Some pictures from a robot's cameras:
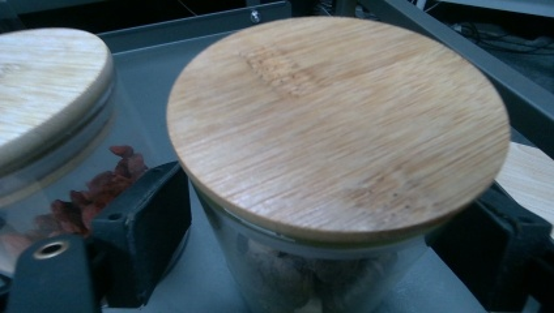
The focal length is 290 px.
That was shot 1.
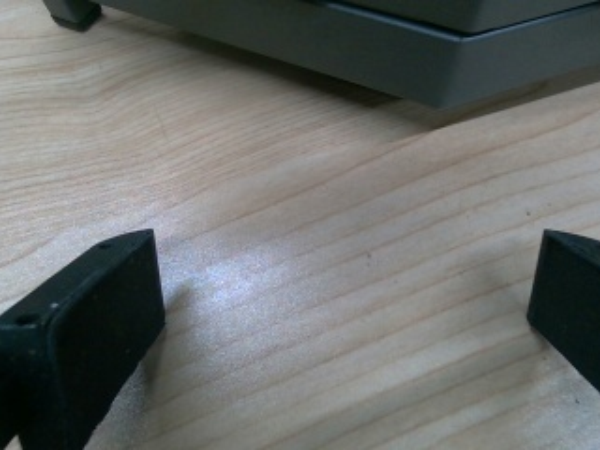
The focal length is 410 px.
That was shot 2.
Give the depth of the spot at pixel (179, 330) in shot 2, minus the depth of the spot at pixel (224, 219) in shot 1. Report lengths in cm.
5.3

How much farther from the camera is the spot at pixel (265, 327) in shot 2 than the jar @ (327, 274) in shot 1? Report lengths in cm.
5.1

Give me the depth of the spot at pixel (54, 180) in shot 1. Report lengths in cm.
6.8

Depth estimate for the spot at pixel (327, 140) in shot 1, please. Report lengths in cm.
5.0

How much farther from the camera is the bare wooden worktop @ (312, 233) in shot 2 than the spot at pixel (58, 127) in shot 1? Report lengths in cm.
4.8

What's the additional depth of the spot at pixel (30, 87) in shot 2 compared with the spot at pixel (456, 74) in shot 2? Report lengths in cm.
4.0

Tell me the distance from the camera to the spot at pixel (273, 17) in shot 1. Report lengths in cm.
26.7

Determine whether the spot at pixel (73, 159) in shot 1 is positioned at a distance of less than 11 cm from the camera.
Yes.

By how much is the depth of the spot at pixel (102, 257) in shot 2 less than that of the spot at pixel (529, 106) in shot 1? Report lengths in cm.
2.9

